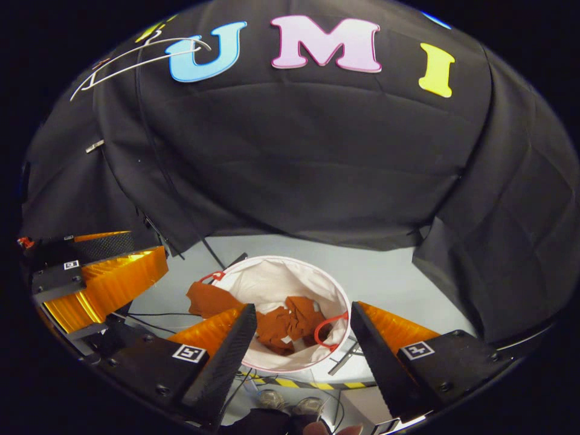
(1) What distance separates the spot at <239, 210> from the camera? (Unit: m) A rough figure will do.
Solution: About 0.91 m from the camera.
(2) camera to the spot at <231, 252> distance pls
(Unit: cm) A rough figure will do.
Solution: It's about 114 cm away.
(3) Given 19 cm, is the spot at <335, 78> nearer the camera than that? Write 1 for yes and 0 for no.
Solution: 0
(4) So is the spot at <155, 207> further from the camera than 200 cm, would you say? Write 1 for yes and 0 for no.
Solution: 0
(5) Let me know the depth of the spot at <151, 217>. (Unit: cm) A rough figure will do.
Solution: The depth is 93 cm.
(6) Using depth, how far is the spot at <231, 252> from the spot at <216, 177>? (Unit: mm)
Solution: roughly 570 mm
